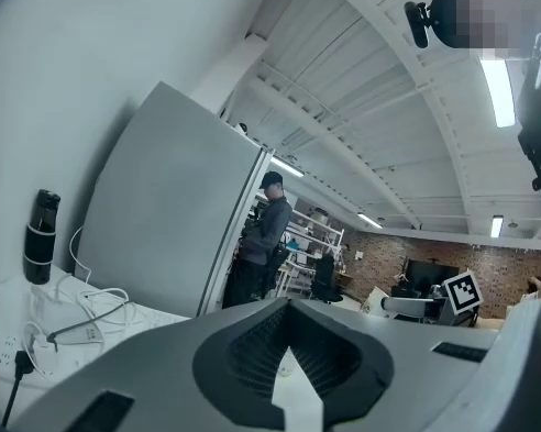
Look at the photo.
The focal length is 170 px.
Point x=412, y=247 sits 3282 millimeters from the camera.
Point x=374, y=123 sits 1761 millimeters from the camera.
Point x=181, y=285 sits 595 millimeters from the camera.
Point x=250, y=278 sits 1371 millimeters from the camera.
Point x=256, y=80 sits 1849 millimeters from the camera.
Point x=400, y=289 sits 2310 millimeters from the camera.
